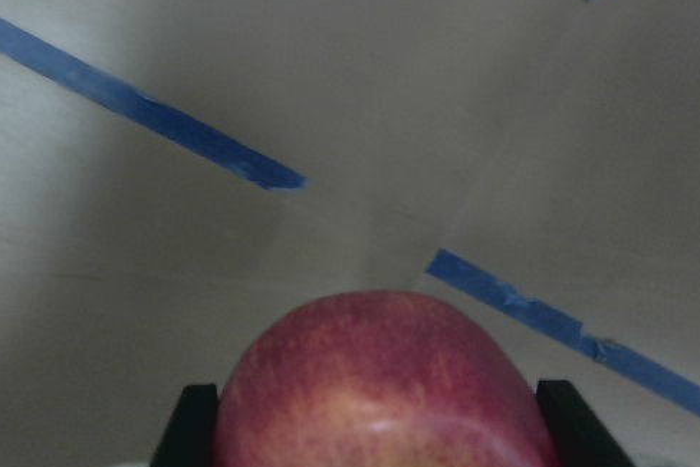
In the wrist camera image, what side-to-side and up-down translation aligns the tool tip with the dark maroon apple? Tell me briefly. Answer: Approximately 0.1 centimetres to the left and 1.0 centimetres up.
